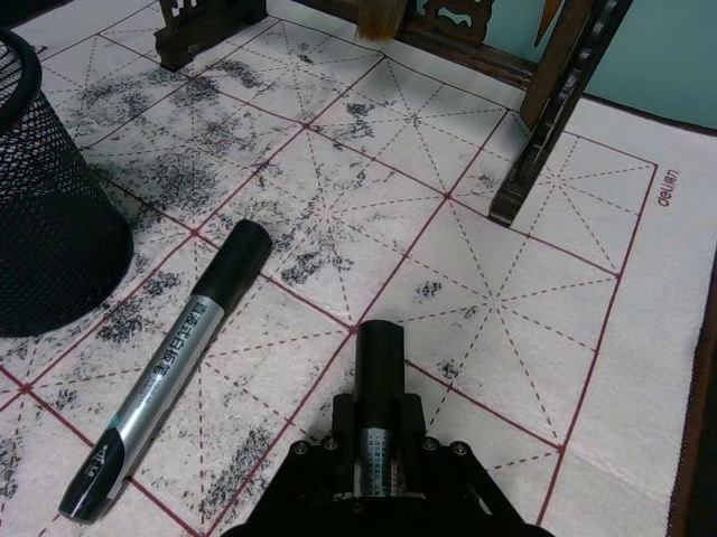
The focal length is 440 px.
[request] State how much farther from the camera the surface at (415, 279) is than the surface at (486, 446). I need it in centimetres.
[reply] The depth of the surface at (415, 279) exceeds that of the surface at (486, 446) by 4.3 centimeters.
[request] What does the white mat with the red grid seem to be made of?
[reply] It seems to be made of felt or a similar fabric.
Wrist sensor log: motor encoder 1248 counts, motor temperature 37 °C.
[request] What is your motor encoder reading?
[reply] 1248 counts.
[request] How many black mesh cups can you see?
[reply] There is one black mesh cup.
[request] So how far is the surface at (696, 203) from the marker @ (380, 375) in centimetres?
[reply] As the crow flies, the surface at (696, 203) to the marker @ (380, 375) is 22.5 centimeters.
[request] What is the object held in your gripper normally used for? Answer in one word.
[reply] Writing.
[request] Tell me the distance from the viewpoint to the surface at (388, 214). I need it in centimetres.
[reply] The distance between the lens and the surface at (388, 214) is 24.2 centimeters.
[request] Compare the surface at (696, 203) with the marker @ (380, 375): which one is closer to the camera?
[reply] Measured from the camera, the closer of the surface at (696, 203) and the marker @ (380, 375) is the marker @ (380, 375).
